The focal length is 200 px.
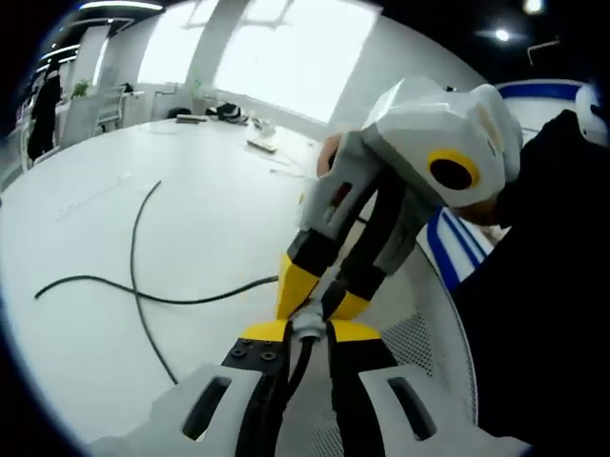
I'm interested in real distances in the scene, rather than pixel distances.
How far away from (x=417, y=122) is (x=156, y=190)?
588 millimetres

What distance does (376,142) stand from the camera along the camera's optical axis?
0.096m

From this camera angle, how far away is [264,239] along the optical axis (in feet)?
1.513

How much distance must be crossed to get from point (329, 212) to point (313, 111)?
2322 millimetres

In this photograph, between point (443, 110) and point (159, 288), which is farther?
point (159, 288)

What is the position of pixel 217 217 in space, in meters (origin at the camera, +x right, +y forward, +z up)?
(-0.220, 0.455, 0.030)

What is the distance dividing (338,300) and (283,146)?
1.227 meters

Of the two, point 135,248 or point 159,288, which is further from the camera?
point 135,248

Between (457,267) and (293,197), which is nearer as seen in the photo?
(293,197)

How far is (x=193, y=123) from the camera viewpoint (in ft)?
3.323

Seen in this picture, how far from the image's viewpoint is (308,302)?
12.3cm

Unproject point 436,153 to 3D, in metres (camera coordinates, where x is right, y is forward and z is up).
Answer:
(0.056, 0.071, 0.033)

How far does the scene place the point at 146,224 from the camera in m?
0.337

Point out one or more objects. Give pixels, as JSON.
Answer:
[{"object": "table", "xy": [105, 208]}, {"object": "cable gland", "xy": [308, 321]}]

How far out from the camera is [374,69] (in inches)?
63.56

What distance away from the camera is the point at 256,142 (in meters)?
0.989

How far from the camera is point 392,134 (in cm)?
8.1

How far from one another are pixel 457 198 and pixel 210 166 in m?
0.739
